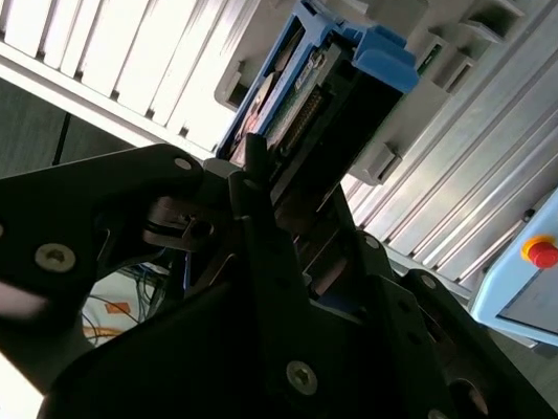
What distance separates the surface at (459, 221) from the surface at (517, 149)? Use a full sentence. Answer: The 3D distance between the surface at (459, 221) and the surface at (517, 149) comes to 102 mm.
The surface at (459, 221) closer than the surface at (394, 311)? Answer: no
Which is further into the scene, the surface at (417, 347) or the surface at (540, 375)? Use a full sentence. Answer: Seen from the camera, of the surface at (417, 347) and the surface at (540, 375) the further one is the surface at (540, 375).
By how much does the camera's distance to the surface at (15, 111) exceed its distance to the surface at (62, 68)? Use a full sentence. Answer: The additional distance from the camera to the surface at (15, 111), beyond the surface at (62, 68), is 857 mm.
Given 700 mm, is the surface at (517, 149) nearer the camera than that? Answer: yes
